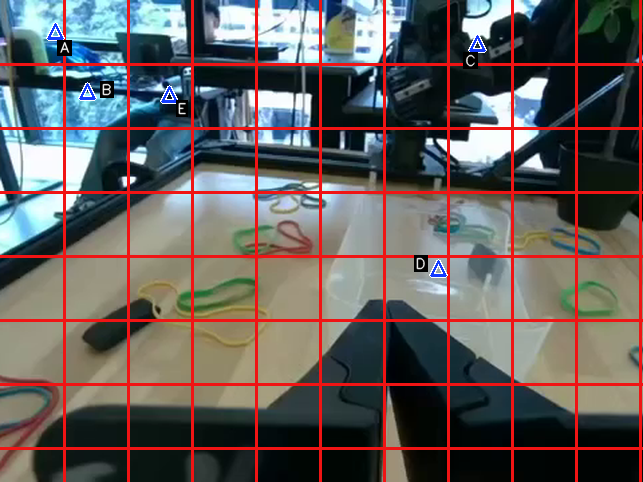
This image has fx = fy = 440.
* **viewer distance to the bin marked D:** 18.0 inches
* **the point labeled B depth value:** 78.5 inches
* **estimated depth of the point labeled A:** 121.8 inches
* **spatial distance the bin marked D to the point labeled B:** 81.3 inches
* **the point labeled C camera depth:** 19.8 inches
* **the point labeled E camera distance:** 78.1 inches
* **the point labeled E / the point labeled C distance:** 69.7 inches
